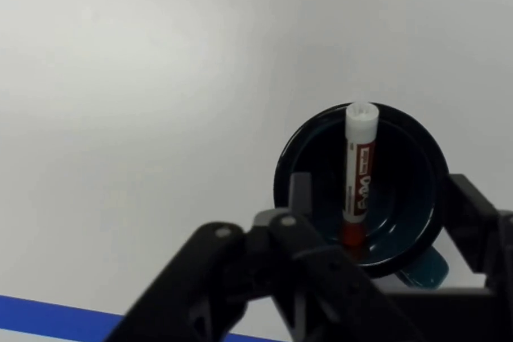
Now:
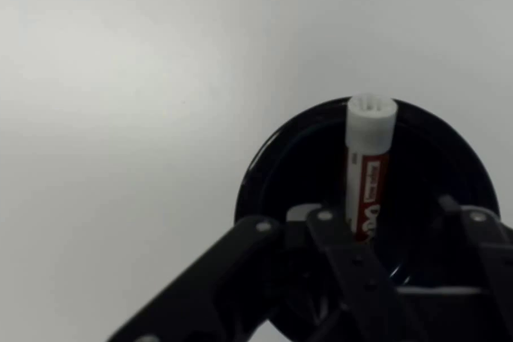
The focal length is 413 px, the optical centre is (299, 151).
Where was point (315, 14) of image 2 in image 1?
[316, 27]
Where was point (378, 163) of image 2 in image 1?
[367, 149]
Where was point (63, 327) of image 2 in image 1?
[144, 275]
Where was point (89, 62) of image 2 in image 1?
[142, 75]
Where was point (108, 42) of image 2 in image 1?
[155, 58]
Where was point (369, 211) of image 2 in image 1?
[363, 180]
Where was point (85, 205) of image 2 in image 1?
[151, 186]
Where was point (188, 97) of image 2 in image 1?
[221, 99]
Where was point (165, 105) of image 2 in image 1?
[204, 106]
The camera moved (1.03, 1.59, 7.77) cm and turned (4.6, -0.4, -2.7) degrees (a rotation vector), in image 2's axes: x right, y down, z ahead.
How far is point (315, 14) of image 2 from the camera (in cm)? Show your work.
In image 1: (316, 27)
Lens distortion: small
Corrected for the turn = (316, 27) rotated by (-4.6, 0.4, 2.7) degrees = (323, 63)
Shift in y = 63 - 14 = 49 px
Pixels from centre = 63 - 151 = -88 px
Depth = (focal length * move down - pixels from centre * move ahead) / shift = (413 * 1.59 - (-88) * 7.77) / 49 = (656.67 - (-683.76)) / 49 = 1340.43 / 49 = 27.4 cm
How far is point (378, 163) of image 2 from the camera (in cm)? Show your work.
In image 1: (367, 149)
Lens distortion: small
Corrected for the turn = (367, 149) rotated by (-4.6, 0.4, 2.7) degrees = (369, 186)
Shift in y = 186 - 163 = 23 px
Pixels from centre = 186 - 151 = 35 px
Depth = (focal length * move down - pixels from centre * move ahead) / shift = (413 * 1.59 - 35 * 7.77) / 23 = (656.67 - 271.95) / 23 = 384.72 / 23 = 16.7 cm
